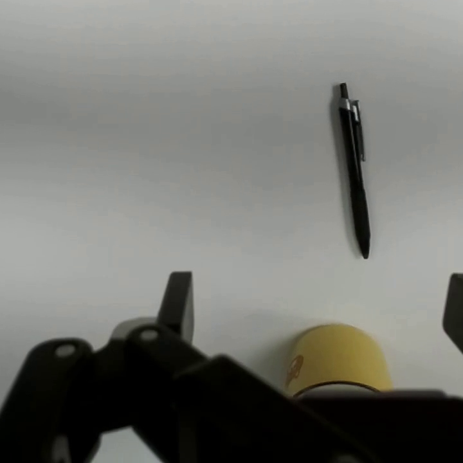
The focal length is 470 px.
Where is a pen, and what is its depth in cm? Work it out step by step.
Pixel: (350, 105)
Edges: (345, 84), (368, 253)
Span in the image = √((368 - 345)² + (253 - 84)²) = 171 px
Actual span ≈ 13.3 cm
Distance from the camera = focal length · actual span / span in the image = 470 · 13.3 / 171 = 36.6 cm
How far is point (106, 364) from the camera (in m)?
0.112
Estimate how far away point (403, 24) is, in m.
0.319
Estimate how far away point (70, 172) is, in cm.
39.5
